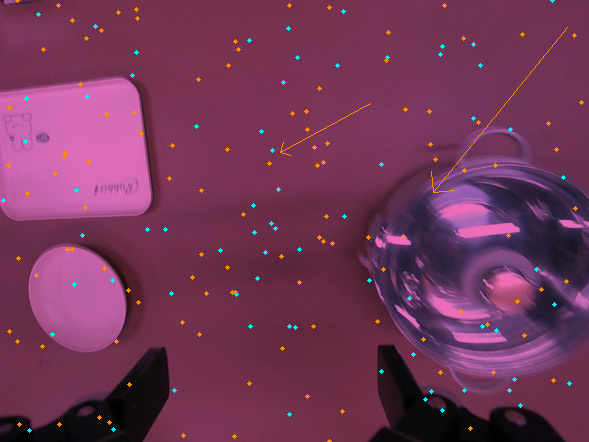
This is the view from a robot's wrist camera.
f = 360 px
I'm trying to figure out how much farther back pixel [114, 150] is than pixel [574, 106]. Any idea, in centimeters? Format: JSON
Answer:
{"answer_cm": 13.0}
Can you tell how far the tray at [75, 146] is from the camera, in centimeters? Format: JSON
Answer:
{"answer_cm": 60.1}
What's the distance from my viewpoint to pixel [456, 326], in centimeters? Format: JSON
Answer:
{"answer_cm": 46.0}
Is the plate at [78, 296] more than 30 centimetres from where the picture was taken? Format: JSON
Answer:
{"answer": true}
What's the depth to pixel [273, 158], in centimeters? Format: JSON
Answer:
{"answer_cm": 54.6}
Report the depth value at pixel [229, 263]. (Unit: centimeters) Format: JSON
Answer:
{"answer_cm": 58.9}
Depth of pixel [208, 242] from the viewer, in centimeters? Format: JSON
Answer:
{"answer_cm": 59.0}
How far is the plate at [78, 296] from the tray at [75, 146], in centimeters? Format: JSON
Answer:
{"answer_cm": 27.3}
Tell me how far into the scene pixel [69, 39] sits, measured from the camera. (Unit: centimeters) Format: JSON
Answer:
{"answer_cm": 57.5}
